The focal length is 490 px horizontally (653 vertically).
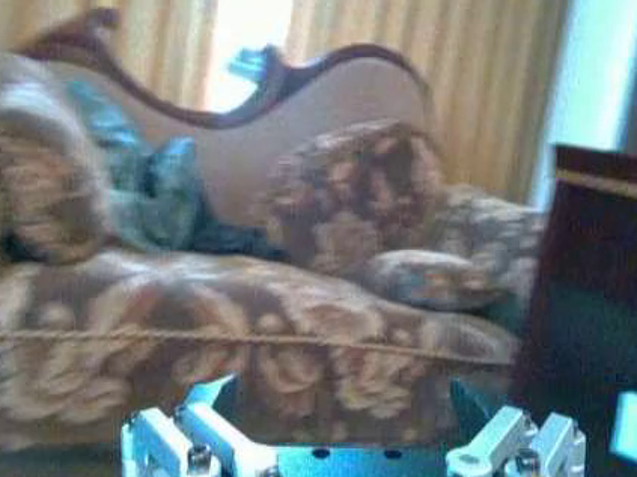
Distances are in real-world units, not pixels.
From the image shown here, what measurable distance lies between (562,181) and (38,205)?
2.987ft

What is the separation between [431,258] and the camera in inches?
58.02

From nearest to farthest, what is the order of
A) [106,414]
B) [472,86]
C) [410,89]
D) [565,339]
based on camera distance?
[565,339] < [106,414] < [410,89] < [472,86]

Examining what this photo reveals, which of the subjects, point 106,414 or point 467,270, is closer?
point 106,414

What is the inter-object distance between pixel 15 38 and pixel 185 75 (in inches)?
28.56

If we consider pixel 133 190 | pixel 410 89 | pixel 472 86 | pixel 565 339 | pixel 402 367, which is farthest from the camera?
pixel 472 86

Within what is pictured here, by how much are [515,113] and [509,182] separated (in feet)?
1.213

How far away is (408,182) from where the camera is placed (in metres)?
1.901

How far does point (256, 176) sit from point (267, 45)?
419 millimetres

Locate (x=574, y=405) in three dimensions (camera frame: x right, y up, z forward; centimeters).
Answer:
(38.9, -19.1, 74.3)

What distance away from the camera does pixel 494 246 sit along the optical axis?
5.365ft

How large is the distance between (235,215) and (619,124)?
2178mm

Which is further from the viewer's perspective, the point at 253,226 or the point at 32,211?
the point at 253,226

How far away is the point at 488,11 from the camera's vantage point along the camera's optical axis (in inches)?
121.74

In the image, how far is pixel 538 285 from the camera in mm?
829

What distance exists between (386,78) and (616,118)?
1.451m

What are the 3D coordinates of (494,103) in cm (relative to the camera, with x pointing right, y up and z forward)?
(119.2, 69.0, 330.4)

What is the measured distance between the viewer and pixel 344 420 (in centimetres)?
103.8

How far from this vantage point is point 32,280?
2.821ft

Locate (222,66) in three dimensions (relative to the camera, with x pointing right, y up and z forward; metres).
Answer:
(-0.479, 0.640, 2.429)

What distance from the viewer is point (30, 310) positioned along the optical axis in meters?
0.815

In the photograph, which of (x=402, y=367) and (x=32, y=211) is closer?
(x=32, y=211)

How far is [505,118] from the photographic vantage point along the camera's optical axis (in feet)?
11.079
